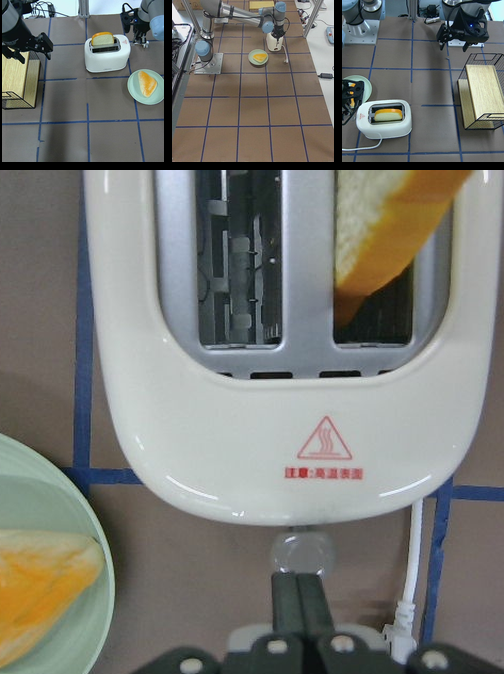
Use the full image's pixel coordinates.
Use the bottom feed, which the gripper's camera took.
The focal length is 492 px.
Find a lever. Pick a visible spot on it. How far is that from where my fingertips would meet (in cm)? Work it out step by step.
Where the fingertips would meet: pixel (296, 607), depth ≈ 16.0 cm
Lever: pixel (302, 549), depth ≈ 18.1 cm
Ahead = object depth − fingertip depth = 18.1 − 16.0 = 2.1 cm
Right of the fingertips ≈ 0.4 cm
Down from the fingertips ≈ -1.3 cm
Straight-line distance = √(ahead² + right² + down²) = √(2.1² + 0.4² + (-1.3)²) = 2.5 cm
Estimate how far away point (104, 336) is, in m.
0.15
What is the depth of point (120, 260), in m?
0.14
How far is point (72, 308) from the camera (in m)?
0.29
